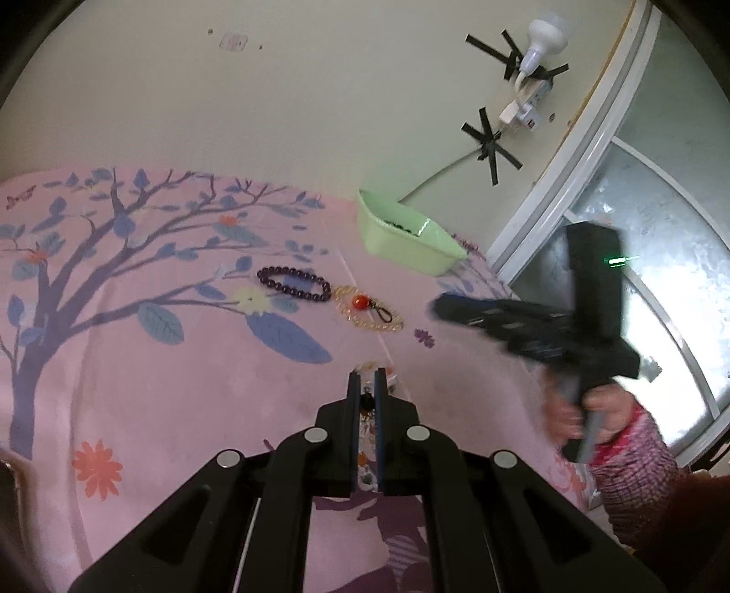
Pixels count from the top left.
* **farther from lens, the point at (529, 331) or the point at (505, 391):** The point at (505, 391)
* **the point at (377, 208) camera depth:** 49.2 cm
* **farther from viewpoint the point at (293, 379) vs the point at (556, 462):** The point at (556, 462)
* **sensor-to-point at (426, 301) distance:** 35.7 cm
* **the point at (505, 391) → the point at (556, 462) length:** 11.7 cm
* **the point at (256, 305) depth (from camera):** 21.7 cm
